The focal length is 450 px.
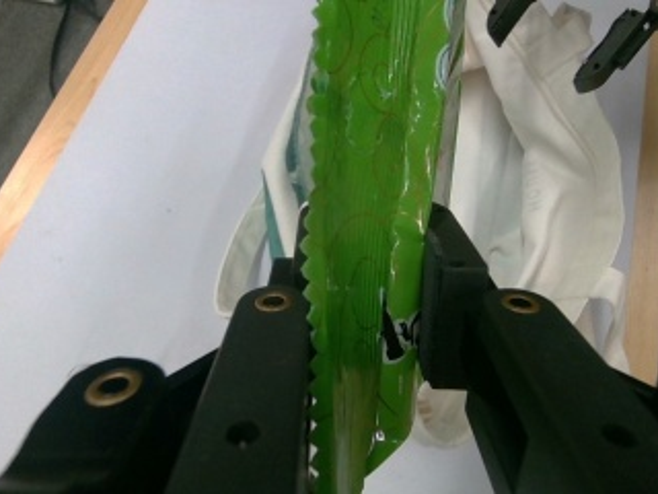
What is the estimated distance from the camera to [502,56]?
1.078 feet

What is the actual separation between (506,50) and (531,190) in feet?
0.354

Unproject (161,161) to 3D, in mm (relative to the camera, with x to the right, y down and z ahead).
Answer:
(-153, -78, 412)

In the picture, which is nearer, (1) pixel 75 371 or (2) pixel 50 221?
(1) pixel 75 371

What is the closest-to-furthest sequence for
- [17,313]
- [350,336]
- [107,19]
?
1. [350,336]
2. [17,313]
3. [107,19]

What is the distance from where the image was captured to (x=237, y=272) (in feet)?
1.195

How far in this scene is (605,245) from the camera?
0.830ft

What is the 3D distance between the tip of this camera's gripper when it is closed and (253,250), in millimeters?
266

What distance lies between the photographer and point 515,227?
0.328 meters

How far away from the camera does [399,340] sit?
0.313 ft

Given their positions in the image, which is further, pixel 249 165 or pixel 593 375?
pixel 249 165

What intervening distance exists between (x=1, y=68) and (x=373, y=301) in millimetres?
1741

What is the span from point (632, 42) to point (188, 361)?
1.132ft

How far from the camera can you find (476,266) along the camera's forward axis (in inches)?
3.20

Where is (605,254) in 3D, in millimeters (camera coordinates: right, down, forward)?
(157, 4, 248)

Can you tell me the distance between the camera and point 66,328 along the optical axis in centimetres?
36.4

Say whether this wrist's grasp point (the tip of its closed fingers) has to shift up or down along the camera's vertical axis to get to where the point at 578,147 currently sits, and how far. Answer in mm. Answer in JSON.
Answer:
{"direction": "up", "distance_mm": 64}

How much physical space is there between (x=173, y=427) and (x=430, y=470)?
10.96 inches

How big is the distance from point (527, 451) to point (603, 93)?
428 mm

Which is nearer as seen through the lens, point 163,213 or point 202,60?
point 163,213

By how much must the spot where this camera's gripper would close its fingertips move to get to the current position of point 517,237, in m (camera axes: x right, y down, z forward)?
(0.128, -0.002, 0.211)

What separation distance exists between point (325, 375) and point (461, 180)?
1.044 feet

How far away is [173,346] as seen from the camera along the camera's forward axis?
348 mm

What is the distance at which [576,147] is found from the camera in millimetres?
302

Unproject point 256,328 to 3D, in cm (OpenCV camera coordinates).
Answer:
(-1.2, 1.3, 7.2)

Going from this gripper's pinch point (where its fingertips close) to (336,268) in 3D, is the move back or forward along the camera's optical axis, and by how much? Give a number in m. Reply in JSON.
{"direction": "back", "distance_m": 0.021}

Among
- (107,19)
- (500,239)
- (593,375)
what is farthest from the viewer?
(107,19)
